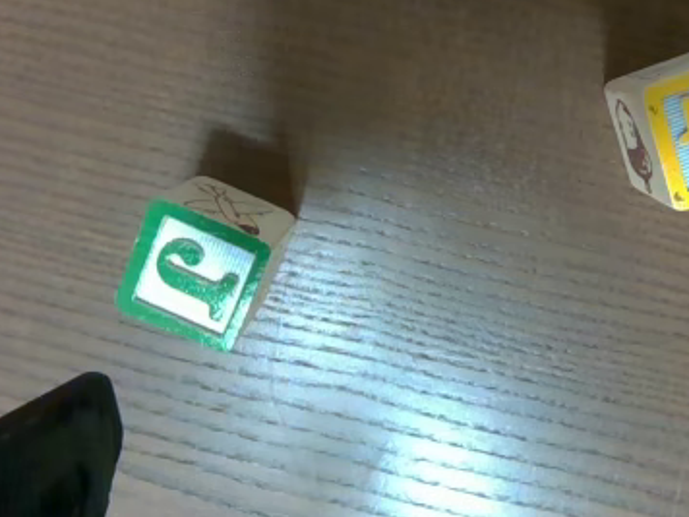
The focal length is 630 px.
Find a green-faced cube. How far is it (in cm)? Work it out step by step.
Position in the image: (211, 239)
Opposite edges: (140, 235), (267, 286)
Span in the image = sqrt((267 - 140)^2 + (286 - 235)^2) = 137 px
Actual span ≈ 3.1 cm
Distance from the camera = focal length * actual span / span in the image = 630 * 3.1 / 137 = 14.3 cm
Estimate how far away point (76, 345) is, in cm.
18.1
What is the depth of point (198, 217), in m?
0.143
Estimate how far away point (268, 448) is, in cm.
18.7
